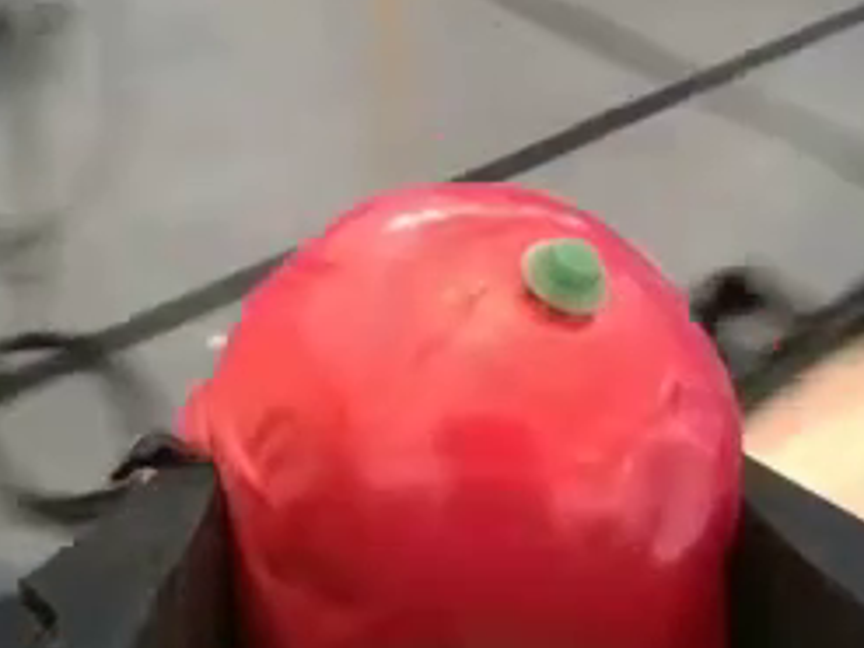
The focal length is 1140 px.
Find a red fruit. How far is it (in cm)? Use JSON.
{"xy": [466, 422], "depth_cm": 8.5}
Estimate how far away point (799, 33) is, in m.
3.125
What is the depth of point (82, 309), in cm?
201.8
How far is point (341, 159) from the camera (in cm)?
248.3
